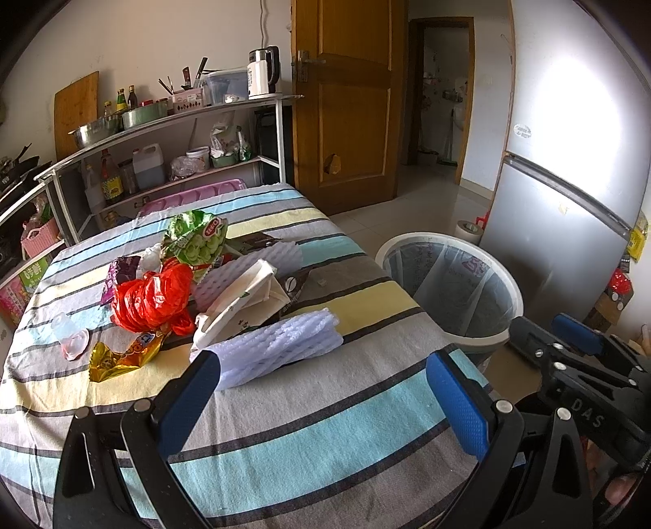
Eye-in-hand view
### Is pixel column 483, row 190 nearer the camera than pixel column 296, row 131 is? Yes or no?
No

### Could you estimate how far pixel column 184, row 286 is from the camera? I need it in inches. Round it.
About 7 in

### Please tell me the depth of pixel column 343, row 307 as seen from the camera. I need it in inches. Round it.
About 9 in

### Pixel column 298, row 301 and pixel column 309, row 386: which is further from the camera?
Pixel column 298, row 301

